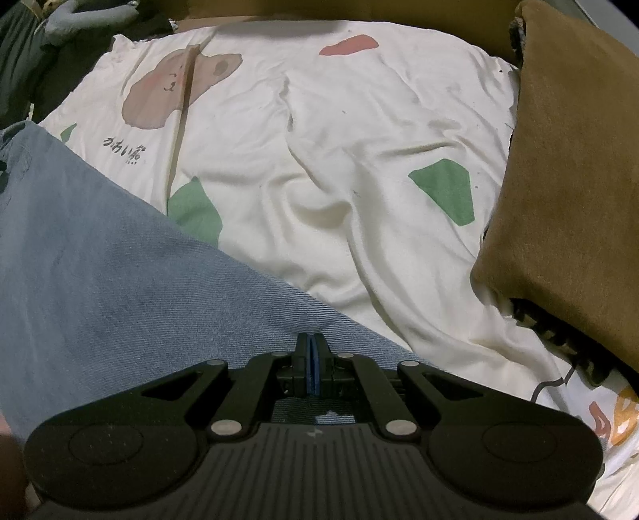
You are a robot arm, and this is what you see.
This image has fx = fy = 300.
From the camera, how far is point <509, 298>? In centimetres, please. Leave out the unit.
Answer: 13.8
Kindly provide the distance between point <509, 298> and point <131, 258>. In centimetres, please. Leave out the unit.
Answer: 24.7
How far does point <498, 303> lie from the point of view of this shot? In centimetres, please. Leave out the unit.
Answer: 14.2
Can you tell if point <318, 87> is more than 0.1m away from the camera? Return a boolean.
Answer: true
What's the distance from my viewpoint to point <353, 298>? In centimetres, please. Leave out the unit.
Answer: 16.1
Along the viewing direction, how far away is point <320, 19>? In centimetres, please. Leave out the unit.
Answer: 32.8
